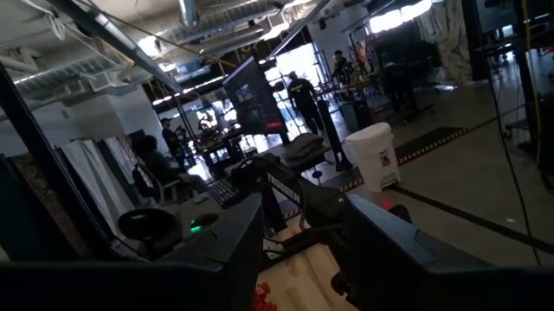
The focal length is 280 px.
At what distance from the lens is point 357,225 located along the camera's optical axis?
0.309ft

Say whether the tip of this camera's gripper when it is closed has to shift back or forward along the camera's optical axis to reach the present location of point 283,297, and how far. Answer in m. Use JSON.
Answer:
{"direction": "forward", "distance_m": 0.596}

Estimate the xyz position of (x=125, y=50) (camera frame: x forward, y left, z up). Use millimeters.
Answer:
(3054, 1687, 1171)

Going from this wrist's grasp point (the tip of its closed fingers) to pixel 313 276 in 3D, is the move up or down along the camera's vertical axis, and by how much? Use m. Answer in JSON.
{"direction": "down", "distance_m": 0.296}

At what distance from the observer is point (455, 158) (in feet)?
9.481

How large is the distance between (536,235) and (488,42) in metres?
1.998

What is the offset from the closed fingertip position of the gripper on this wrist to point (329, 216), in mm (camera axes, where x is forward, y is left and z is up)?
(322, -67, -72)

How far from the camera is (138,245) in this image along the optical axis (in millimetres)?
2177

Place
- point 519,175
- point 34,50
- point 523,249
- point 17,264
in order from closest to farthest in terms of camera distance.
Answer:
point 17,264 < point 523,249 < point 519,175 < point 34,50

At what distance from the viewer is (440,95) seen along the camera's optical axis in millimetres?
5212

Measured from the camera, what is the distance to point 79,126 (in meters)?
4.906

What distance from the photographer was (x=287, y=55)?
522.6 centimetres

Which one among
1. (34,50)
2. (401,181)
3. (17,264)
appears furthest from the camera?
(34,50)

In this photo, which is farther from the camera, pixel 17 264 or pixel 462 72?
pixel 462 72

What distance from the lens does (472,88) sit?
495.1cm

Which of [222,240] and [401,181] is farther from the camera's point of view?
[401,181]

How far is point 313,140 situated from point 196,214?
664mm

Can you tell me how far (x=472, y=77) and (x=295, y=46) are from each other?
311.9cm

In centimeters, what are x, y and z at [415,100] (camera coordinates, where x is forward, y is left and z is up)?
(481.8, -234.0, 97.6)

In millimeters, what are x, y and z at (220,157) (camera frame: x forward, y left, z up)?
(3900, 814, -6)

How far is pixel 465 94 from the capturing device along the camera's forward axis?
189.08 inches

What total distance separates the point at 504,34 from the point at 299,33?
3412mm

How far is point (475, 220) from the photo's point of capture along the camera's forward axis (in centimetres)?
193.8

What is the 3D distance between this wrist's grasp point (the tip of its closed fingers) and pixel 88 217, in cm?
78.7

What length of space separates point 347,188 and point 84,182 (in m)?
3.682

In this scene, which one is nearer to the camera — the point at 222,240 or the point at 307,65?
the point at 222,240

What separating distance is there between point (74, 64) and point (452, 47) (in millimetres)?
5979
